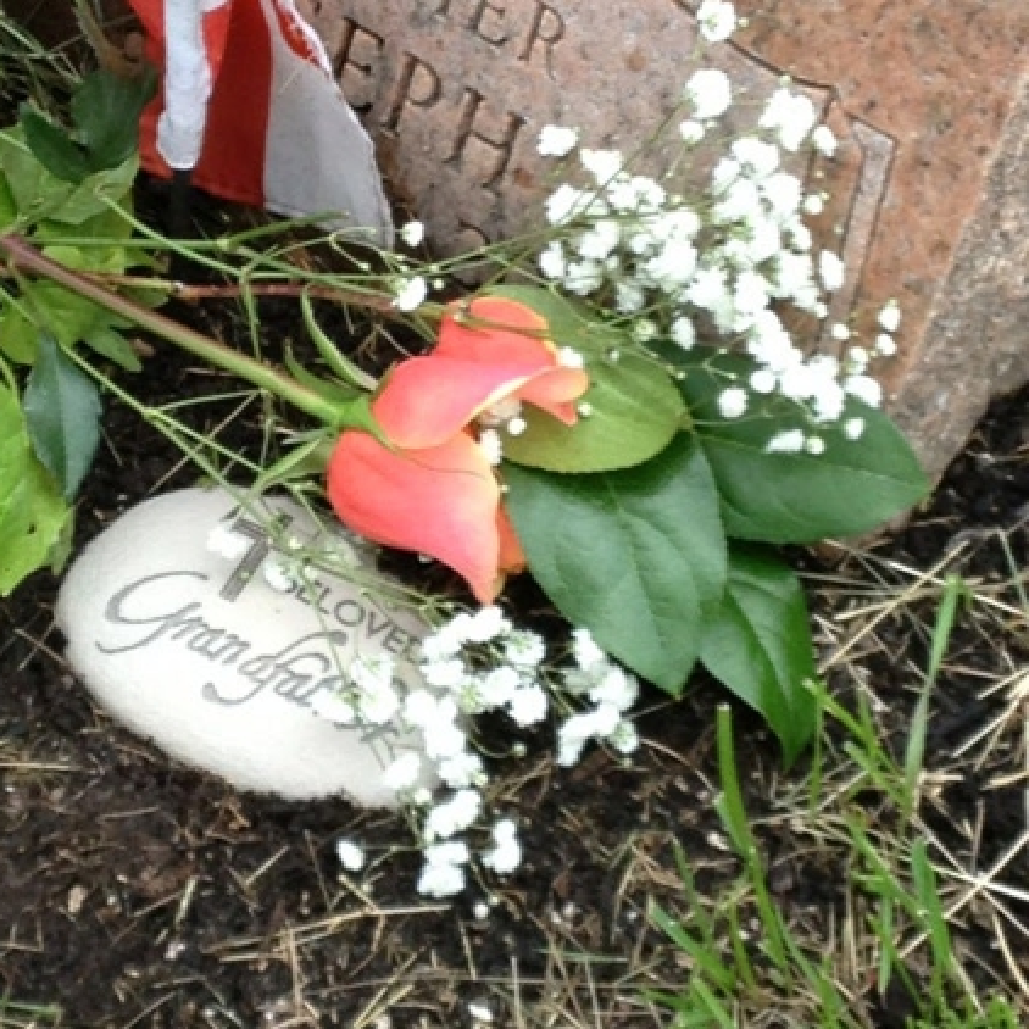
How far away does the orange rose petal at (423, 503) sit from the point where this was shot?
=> The orange rose petal at (423, 503) has a depth from the camera of 0.741 m.
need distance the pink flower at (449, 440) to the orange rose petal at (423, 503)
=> Going straight from the pink flower at (449, 440) to the orange rose petal at (423, 503) covers 0.017 m.
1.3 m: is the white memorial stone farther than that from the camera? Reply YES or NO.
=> NO
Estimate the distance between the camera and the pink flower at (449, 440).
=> The pink flower at (449, 440) appears at a camera distance of 0.740 m.
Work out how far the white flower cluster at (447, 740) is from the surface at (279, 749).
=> The surface at (279, 749) lies at a distance from the white flower cluster at (447, 740) of about 0.058 m.
